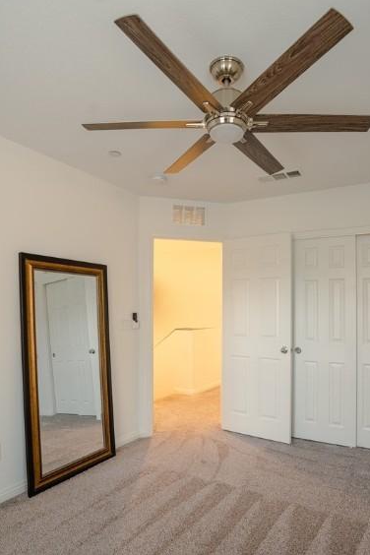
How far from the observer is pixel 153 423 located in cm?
395

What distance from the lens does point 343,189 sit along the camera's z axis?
362 centimetres

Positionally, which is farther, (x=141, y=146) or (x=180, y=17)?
(x=141, y=146)

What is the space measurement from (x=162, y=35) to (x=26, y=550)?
2.75 meters

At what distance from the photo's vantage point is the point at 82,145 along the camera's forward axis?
2823mm

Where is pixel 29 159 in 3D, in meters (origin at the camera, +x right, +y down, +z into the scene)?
(-1.18, -0.89, 2.91)

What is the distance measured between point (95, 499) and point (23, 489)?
0.59 meters

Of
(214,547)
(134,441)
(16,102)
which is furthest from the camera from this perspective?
(134,441)

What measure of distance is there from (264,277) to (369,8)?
2.56 m

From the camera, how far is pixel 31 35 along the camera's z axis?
1779 millimetres

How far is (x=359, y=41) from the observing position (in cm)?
171

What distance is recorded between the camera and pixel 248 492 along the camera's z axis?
2.54 m

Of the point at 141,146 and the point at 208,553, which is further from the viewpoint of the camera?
the point at 141,146

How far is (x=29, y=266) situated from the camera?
2.79m

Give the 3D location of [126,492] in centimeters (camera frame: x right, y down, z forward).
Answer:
(-43, 159, 258)

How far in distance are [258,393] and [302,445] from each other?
0.67 m

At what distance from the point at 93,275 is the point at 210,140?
1905mm

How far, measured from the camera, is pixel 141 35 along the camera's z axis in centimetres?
127

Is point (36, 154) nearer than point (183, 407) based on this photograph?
Yes

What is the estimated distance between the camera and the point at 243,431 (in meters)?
3.82

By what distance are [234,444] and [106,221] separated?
2.55 m

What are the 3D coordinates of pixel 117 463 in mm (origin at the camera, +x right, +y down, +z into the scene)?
(-592, 1650, 3102)

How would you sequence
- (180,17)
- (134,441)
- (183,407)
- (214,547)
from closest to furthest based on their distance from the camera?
(180,17)
(214,547)
(134,441)
(183,407)
